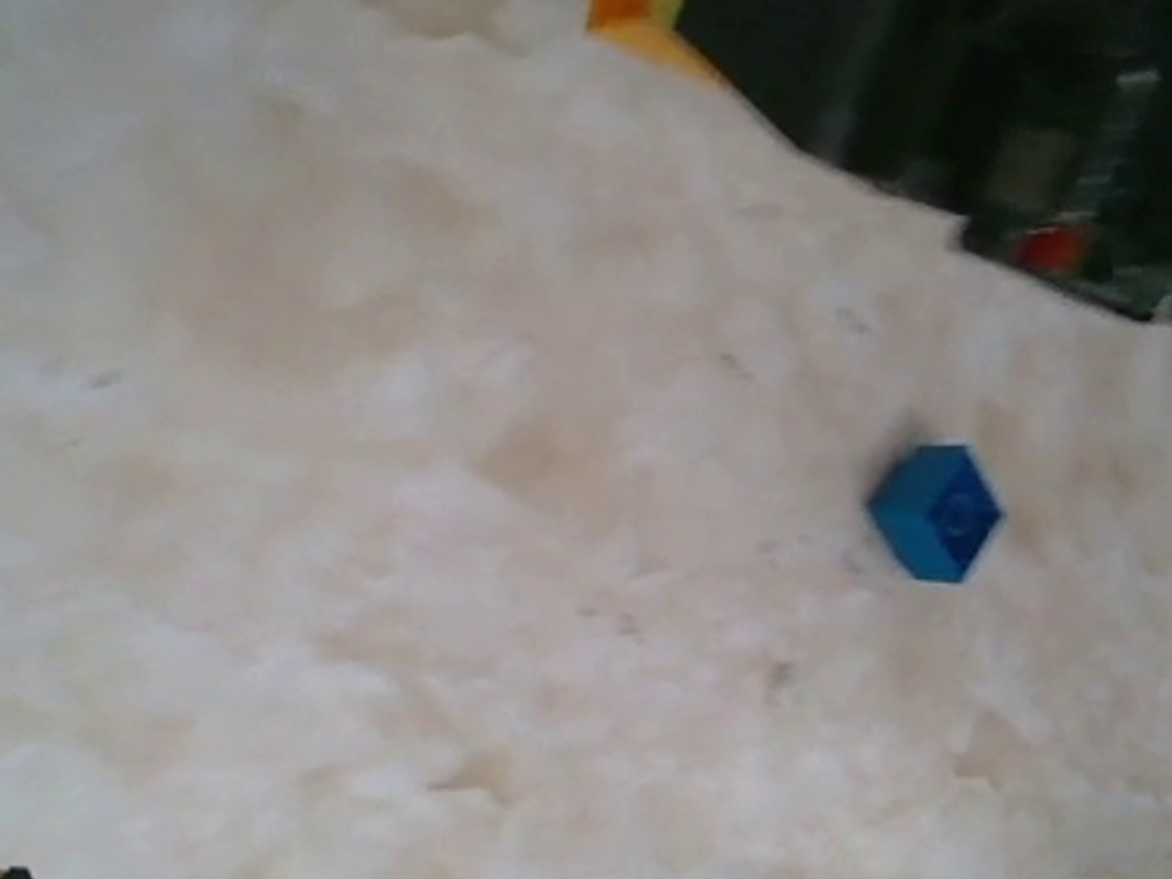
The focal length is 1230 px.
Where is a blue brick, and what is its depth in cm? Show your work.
Location: (933, 509)
Opposite edges: (896, 468), (980, 552)
Size in pixels = sqrt((980 - 896)^2 + (552 - 468)^2) = 119 px
Actual size: about 3.8 cm
Depth = focal length * actual size / size in pixels = 1230 * 3.8 / 119 = 39.3 cm
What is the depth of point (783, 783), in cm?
36.9
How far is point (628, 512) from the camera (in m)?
0.330
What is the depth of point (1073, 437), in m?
0.459
